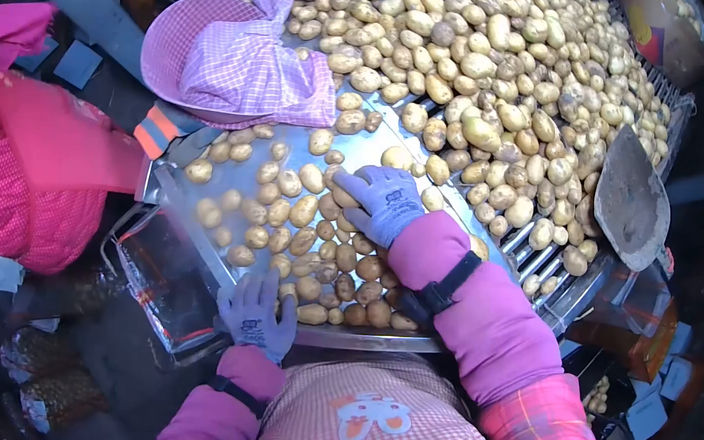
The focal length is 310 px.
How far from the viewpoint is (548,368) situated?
237mm

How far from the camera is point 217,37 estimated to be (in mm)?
423

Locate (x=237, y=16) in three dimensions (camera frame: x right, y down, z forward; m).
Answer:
(-0.207, -0.386, 0.457)

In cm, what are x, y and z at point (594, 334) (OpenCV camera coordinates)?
(108.0, 47.8, 97.3)

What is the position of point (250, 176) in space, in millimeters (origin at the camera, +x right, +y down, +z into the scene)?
(-175, -77, 514)

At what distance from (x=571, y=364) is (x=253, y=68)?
1163 millimetres

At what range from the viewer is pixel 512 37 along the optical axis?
0.44 metres

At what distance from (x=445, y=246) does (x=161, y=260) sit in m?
0.74

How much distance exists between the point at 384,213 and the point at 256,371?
26.0 centimetres

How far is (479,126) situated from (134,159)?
2.147ft

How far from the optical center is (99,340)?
1144 mm

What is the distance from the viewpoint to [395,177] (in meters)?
0.41

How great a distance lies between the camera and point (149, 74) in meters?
0.34

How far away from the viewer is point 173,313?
1.821 feet

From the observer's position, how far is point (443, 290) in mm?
330

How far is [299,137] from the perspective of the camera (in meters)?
0.50

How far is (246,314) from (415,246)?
254mm

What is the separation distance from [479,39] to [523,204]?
284mm
